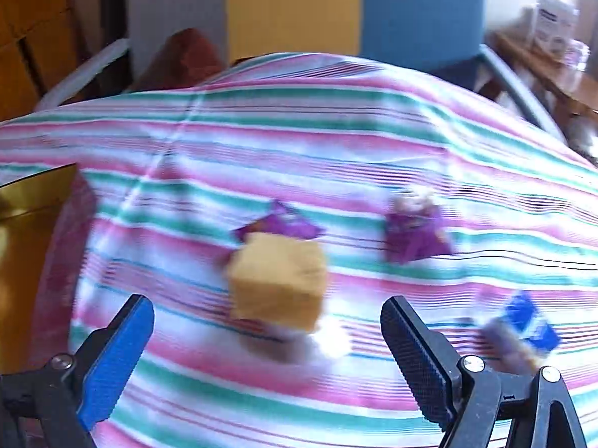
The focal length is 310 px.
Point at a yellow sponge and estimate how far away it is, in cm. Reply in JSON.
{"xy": [275, 275], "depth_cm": 18.2}
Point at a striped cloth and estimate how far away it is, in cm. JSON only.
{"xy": [214, 425], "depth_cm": 17.6}
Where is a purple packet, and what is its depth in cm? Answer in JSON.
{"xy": [284, 220], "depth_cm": 25.7}
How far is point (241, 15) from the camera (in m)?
0.772
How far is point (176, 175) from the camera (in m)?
0.344
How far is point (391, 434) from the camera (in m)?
0.163
